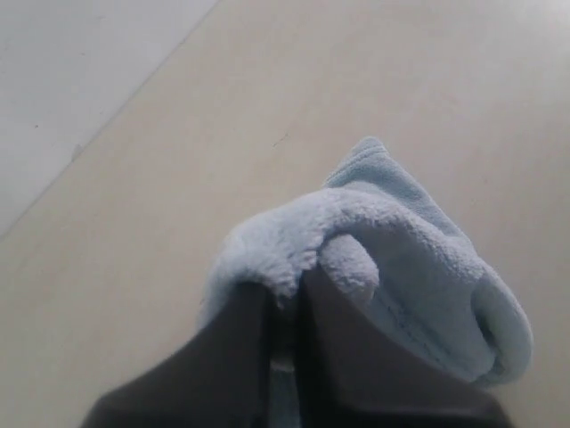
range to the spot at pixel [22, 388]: 40.0 centimetres
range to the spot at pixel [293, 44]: 57.5 centimetres
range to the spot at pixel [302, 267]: 10.8 centimetres
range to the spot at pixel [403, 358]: 6.9 centimetres
